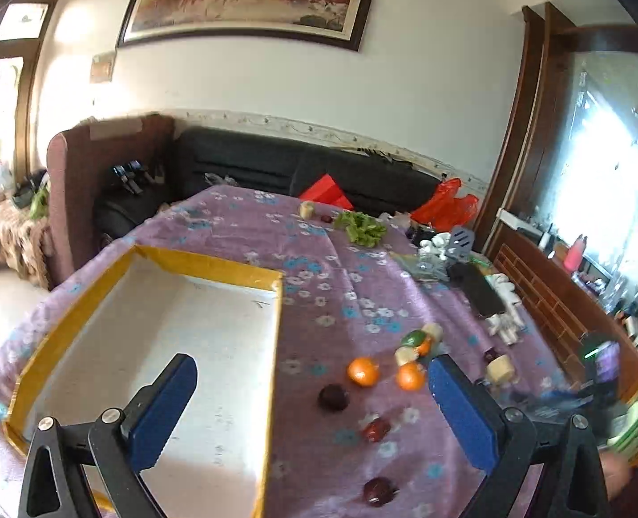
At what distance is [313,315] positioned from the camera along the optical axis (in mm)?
371

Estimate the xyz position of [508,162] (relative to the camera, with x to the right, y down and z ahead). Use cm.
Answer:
(123.5, -65.0, 139.3)

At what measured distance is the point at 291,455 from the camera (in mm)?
190

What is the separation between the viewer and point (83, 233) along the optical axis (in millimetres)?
1003

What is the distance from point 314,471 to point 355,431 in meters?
0.06

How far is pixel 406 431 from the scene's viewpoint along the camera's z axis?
233 mm

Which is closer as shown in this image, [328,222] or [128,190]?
[328,222]

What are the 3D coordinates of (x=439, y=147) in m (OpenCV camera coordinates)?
(0.838, -0.786, 1.672)

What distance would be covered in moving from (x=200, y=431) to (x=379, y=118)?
186.4 centimetres

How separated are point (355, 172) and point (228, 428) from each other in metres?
1.54

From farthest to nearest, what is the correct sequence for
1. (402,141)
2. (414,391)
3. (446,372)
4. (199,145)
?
(402,141), (199,145), (414,391), (446,372)

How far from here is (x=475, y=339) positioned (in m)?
0.40

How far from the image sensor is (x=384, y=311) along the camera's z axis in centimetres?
41.8

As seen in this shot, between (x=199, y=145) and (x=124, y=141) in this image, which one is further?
(x=199, y=145)

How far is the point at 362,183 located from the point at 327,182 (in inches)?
16.17

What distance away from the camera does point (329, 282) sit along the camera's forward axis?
1.470 ft

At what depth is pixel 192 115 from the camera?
1.59 meters

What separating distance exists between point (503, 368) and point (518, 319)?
0.670ft

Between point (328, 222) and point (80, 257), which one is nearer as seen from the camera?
point (328, 222)

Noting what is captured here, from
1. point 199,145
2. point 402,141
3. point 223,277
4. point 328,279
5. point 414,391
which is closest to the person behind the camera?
point 414,391

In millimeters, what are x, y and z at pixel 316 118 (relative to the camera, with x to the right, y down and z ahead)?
(-12, -922, 1633)

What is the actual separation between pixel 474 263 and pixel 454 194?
28.74 inches

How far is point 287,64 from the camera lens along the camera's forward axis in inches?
57.39
